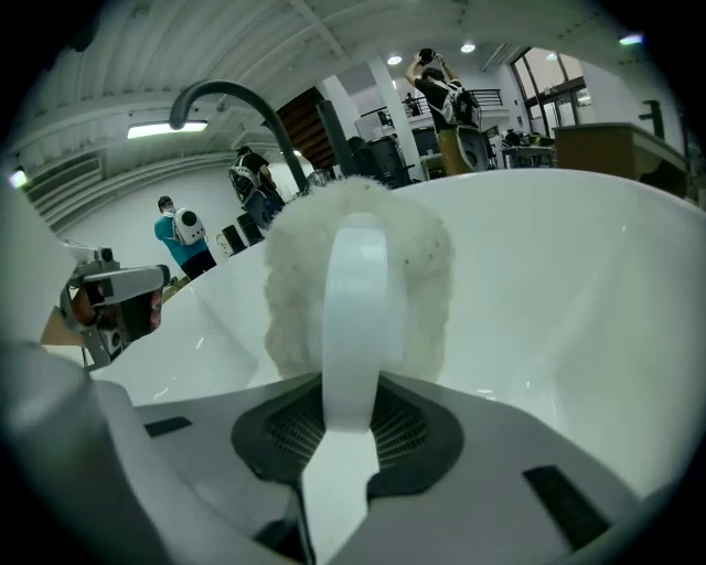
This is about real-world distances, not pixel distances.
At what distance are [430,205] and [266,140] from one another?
4.782 m

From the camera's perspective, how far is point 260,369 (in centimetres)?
64.3

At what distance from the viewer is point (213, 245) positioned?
260.6 cm

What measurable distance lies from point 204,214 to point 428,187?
12.628 feet

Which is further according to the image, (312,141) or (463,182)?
(312,141)

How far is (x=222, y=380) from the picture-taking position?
56.5 cm

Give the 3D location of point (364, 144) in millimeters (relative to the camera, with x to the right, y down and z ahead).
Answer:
(121, -1421, 1346)

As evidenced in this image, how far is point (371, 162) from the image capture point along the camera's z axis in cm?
144.1

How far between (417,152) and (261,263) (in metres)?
2.582

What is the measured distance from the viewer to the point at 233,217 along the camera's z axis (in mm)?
3002

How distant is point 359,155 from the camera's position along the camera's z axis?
141.9cm

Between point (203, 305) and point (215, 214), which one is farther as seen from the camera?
point (215, 214)

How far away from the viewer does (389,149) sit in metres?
2.140

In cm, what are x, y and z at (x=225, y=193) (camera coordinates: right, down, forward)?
(-269.0, -202.8, 279.5)

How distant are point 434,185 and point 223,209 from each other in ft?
13.334

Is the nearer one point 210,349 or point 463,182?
point 463,182

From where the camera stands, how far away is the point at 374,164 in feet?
4.766
